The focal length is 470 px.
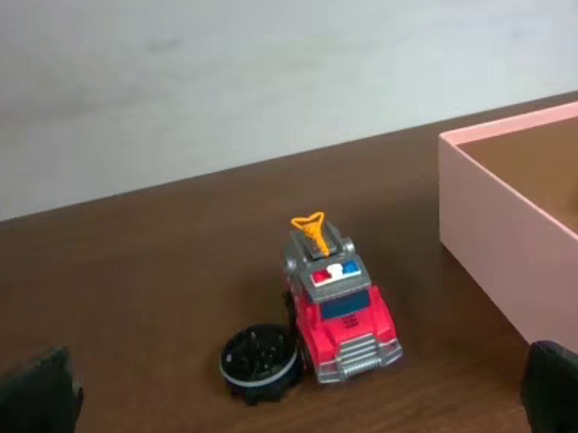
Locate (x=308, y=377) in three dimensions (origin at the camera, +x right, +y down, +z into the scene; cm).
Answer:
(1.3, 10.6, 31.1)

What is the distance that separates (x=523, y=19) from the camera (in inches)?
23.64

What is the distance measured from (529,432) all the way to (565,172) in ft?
0.76

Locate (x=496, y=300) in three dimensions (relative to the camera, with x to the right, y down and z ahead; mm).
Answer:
(149, 61, 334)

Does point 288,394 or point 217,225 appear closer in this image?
point 288,394

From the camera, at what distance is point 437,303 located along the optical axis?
1.145 feet

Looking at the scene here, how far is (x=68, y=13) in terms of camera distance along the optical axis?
0.52 m

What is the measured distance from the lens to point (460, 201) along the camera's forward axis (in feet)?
1.16

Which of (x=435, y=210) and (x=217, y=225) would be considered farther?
(x=217, y=225)

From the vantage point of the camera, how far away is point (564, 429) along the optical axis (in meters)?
0.08

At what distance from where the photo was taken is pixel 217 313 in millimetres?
385

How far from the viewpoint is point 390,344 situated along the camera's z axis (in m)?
0.29

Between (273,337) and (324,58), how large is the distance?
389 mm

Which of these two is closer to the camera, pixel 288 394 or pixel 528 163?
pixel 288 394

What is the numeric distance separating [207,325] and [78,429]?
0.11 metres

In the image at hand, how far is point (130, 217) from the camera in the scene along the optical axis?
21.98 inches

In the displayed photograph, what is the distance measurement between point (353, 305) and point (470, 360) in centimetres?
8.8

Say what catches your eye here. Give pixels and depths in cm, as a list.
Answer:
- black round disc [260, 361]: 30.6 cm
- red toy truck [333, 309]: 28.6 cm
- pale wall [203, 42]: 55.3 cm
